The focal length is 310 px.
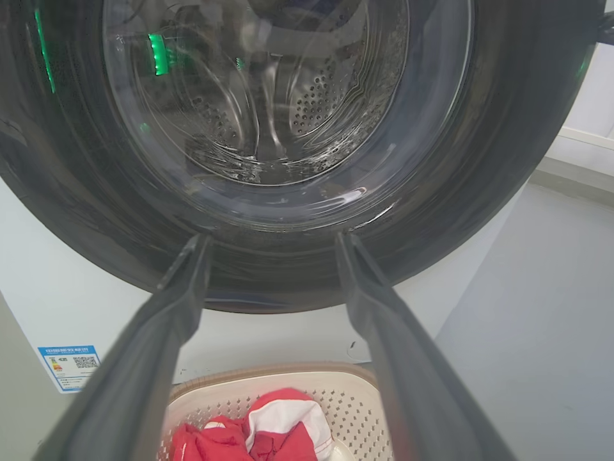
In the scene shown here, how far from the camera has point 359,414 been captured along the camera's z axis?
0.424 metres

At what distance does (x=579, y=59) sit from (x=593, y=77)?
61.55 inches

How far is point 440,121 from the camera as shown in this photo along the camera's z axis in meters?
0.310

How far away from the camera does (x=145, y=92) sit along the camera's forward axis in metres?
0.258

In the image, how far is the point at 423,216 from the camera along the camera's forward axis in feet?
1.108

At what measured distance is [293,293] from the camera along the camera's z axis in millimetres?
348

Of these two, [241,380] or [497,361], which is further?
[497,361]

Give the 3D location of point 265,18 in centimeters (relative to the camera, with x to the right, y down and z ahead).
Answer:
(-3.6, -18.3, 26.2)

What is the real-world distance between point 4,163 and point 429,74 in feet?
1.205

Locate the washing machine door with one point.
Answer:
[277, 128]

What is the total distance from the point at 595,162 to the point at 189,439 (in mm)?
1966

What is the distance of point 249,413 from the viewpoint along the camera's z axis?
1.292 feet

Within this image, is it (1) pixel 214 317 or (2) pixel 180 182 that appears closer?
(2) pixel 180 182

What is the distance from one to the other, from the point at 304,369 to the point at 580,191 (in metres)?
1.635

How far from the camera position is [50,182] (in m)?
0.229

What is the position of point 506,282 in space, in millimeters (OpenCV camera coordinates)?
(522, 137, 852)

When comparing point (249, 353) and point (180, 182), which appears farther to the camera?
point (249, 353)

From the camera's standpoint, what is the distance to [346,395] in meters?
0.425
